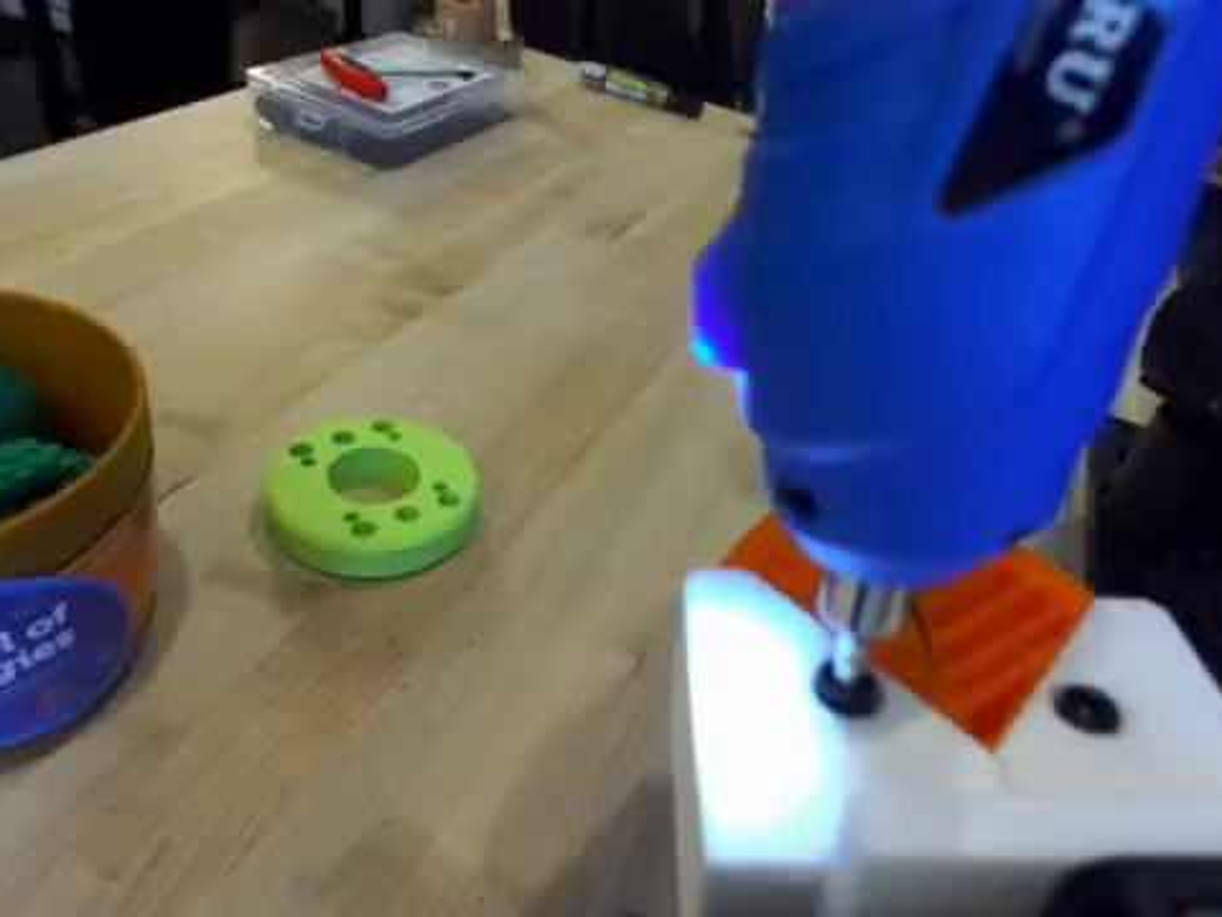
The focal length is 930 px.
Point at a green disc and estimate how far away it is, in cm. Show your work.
Pixel: (372, 480)
Endpoints: (266, 497), (477, 497)
Size in the image = 477 - 266 = 211 px
True size: about 8.4 cm
Distance from the camera = focal length * true size / size in the image = 930 * 8.4 / 211 = 37.0 cm
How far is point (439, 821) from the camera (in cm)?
29.8
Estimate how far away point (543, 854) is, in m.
0.295
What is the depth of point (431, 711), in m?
0.329
